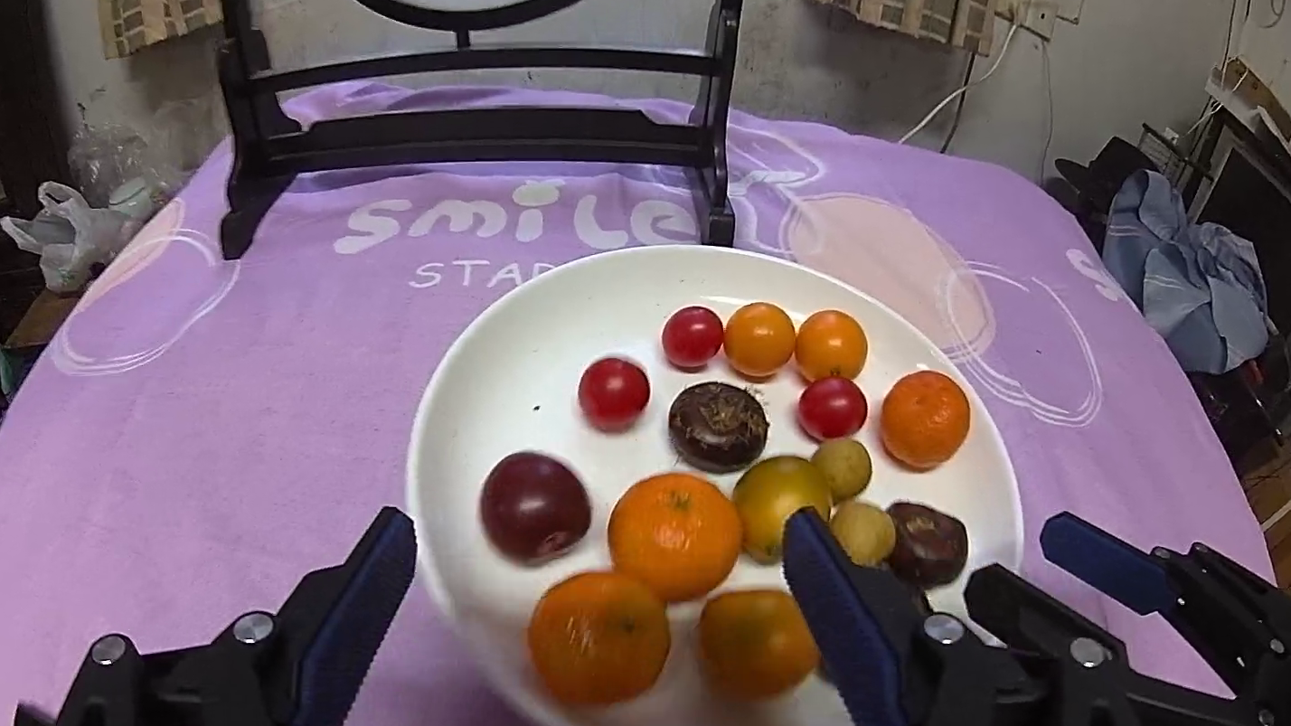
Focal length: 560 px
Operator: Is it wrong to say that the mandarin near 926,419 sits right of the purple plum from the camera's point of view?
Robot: no
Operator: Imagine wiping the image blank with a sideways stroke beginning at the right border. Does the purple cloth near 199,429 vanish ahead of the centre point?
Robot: no
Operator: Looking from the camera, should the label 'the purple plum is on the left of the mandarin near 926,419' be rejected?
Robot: no
